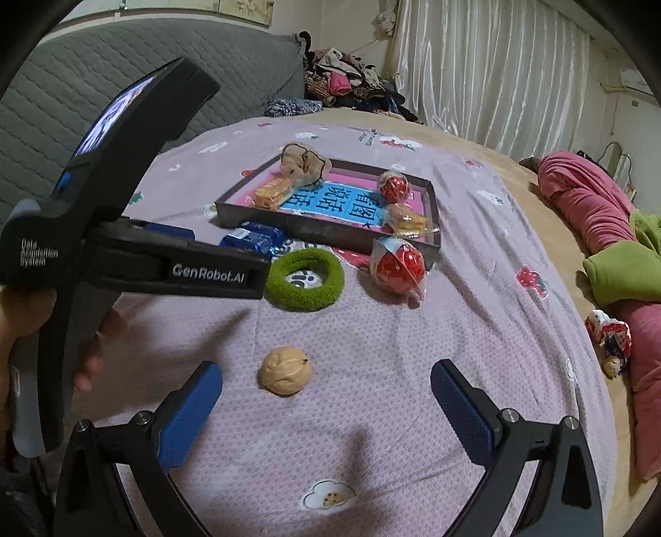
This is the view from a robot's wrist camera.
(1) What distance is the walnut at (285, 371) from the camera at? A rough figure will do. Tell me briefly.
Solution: Depth: 153 mm.
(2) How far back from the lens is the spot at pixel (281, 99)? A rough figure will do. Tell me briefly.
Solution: Somewhere near 1167 mm.
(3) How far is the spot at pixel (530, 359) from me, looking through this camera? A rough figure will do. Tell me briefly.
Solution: The camera is 186 mm from the spot at pixel (530, 359).
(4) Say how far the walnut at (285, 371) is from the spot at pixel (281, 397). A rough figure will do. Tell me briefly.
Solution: Straight line: 22 mm.
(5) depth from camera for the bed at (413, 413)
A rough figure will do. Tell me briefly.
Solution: 152 mm from the camera.
